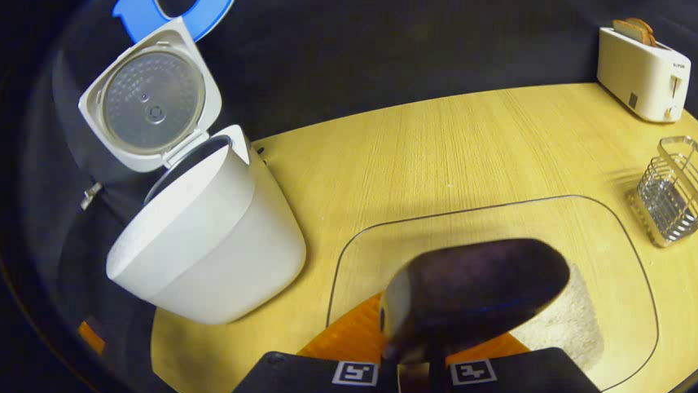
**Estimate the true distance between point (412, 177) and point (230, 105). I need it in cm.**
42.8 centimetres.

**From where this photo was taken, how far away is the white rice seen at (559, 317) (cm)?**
16.2 centimetres.

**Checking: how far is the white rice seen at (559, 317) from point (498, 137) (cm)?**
31.7 centimetres.

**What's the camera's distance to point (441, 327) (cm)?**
5.0 centimetres.

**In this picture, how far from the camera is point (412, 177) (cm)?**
38.1 centimetres.

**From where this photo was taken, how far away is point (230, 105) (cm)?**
51.0 centimetres.

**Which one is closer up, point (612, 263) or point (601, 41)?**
Point (612, 263).

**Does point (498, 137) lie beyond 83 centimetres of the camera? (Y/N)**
N.

